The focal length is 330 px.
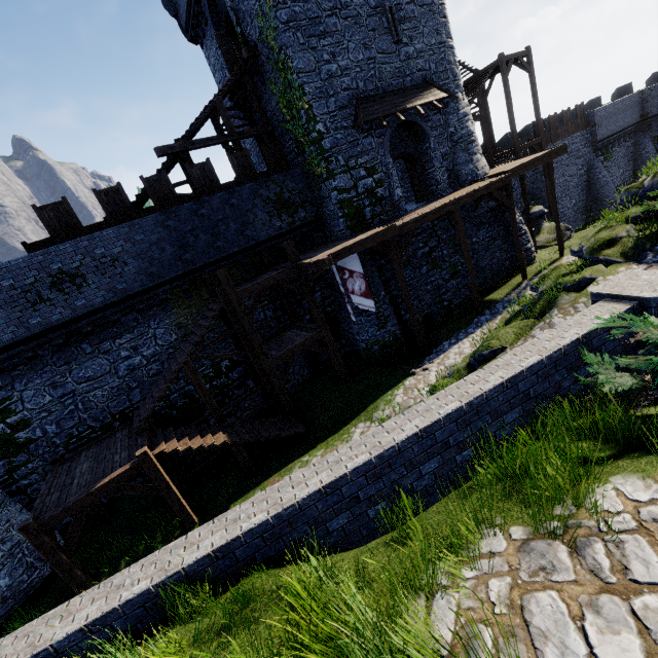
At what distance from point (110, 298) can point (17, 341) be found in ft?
10.6

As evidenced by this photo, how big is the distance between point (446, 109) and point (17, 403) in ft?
78.1

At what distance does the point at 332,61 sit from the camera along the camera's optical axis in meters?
14.6

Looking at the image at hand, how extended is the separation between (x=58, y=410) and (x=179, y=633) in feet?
43.4

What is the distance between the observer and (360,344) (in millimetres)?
16844

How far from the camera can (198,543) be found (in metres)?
4.13

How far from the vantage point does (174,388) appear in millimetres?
15062

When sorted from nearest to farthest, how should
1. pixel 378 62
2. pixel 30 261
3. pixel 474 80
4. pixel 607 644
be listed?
pixel 607 644
pixel 30 261
pixel 378 62
pixel 474 80

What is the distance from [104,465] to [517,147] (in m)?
30.3

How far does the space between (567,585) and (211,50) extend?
2660cm

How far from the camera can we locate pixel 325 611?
2.83 metres

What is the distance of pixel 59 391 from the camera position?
12906 mm

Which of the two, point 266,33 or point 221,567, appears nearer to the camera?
point 221,567

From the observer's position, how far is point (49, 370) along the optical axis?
12.7 meters

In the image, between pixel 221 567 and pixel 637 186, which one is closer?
pixel 221 567

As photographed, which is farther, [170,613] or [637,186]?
[637,186]

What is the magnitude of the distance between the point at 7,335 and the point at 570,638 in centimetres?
1613

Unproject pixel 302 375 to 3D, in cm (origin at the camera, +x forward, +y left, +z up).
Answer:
(1845, 147, -262)

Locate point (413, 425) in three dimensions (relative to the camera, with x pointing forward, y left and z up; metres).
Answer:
(4.64, -1.20, -1.36)

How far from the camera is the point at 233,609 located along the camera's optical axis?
11.4 ft

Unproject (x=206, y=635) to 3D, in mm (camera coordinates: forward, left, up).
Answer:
(3221, 1203, -3004)

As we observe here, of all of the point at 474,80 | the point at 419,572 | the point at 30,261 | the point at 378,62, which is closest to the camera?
the point at 419,572

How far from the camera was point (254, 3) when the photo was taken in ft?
46.0
